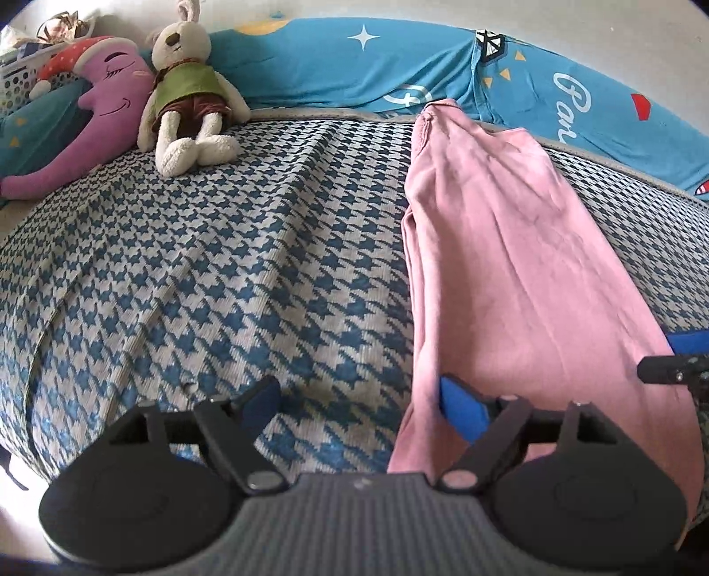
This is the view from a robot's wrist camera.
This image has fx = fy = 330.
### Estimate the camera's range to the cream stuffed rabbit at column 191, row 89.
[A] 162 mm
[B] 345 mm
[B] 345 mm

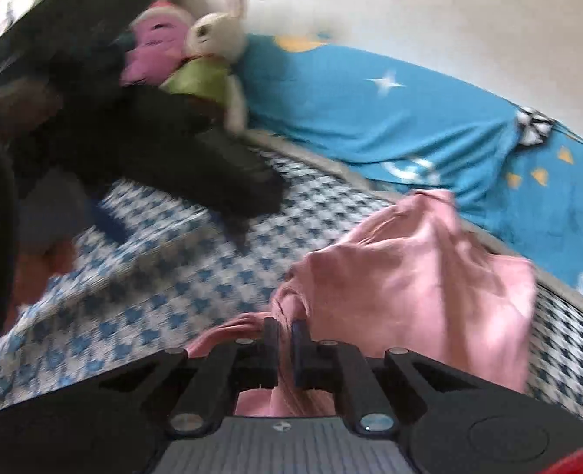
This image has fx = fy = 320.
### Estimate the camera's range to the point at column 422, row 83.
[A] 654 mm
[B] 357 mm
[B] 357 mm

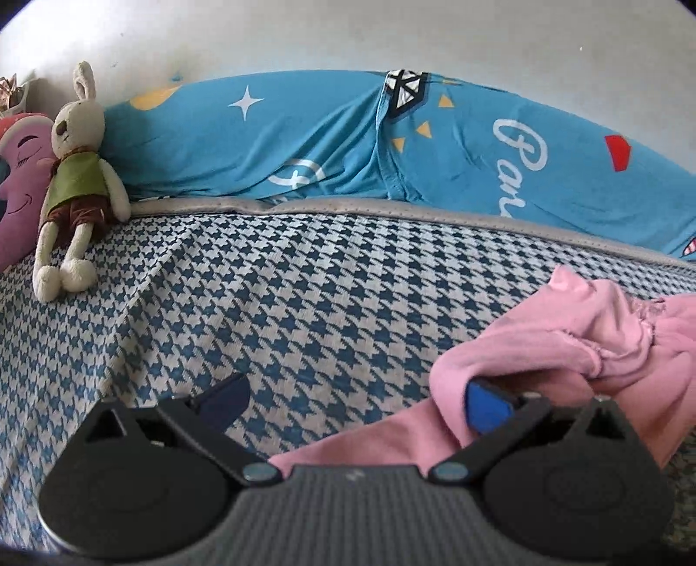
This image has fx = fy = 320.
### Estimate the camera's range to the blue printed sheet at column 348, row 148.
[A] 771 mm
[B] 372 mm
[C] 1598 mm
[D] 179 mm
[B] 372 mm

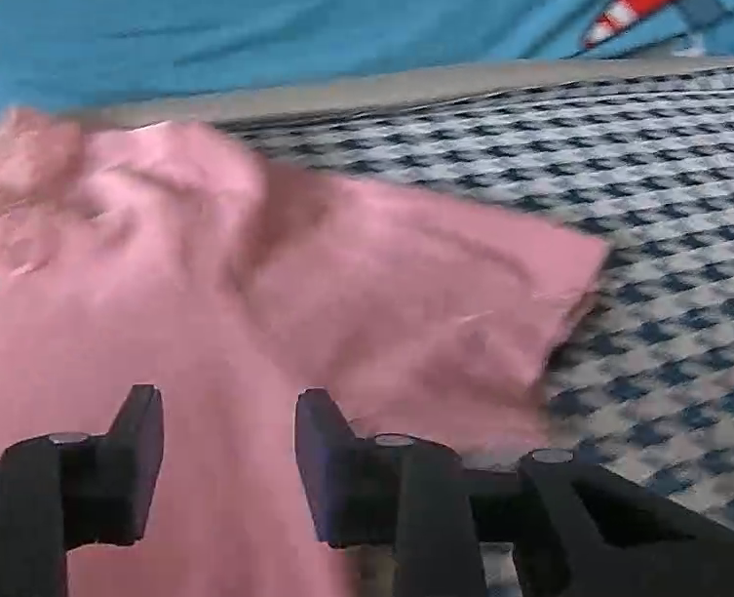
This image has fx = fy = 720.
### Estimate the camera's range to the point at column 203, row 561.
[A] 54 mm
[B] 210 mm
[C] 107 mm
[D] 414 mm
[B] 210 mm

